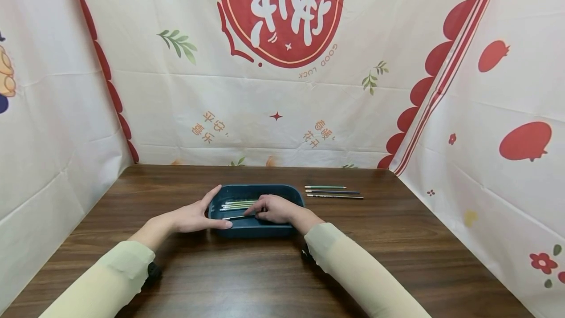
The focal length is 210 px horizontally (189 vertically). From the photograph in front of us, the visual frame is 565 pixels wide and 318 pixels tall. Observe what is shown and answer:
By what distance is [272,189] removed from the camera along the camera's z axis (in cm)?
60.3

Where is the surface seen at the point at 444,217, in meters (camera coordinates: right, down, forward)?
(0.495, 0.200, 0.668)

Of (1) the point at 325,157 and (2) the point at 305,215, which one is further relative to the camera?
(1) the point at 325,157

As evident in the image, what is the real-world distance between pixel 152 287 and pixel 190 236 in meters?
0.135

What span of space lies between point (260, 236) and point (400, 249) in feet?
1.189

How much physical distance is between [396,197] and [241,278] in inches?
22.66

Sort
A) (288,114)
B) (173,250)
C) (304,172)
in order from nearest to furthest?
(173,250)
(288,114)
(304,172)

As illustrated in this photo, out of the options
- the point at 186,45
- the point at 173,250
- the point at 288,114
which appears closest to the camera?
the point at 173,250

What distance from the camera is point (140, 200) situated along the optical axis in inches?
23.26

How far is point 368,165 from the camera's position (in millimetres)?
870

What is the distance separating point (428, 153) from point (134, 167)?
101.2 cm

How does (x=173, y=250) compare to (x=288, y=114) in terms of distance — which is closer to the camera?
(x=173, y=250)

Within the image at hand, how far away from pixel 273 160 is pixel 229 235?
36.8 cm

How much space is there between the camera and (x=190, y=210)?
47.2 cm

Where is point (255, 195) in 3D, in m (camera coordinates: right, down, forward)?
(-0.080, 0.119, 0.625)

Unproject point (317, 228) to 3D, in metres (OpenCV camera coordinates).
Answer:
(0.072, 0.158, 0.433)

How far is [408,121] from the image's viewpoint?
0.784 metres

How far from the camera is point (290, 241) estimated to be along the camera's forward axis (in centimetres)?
53.4

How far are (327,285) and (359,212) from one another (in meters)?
0.274

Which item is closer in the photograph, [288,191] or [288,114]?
[288,191]

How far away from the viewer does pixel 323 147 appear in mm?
809

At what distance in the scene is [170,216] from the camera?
43.4 cm

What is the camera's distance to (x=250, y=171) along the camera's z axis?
2.599 ft
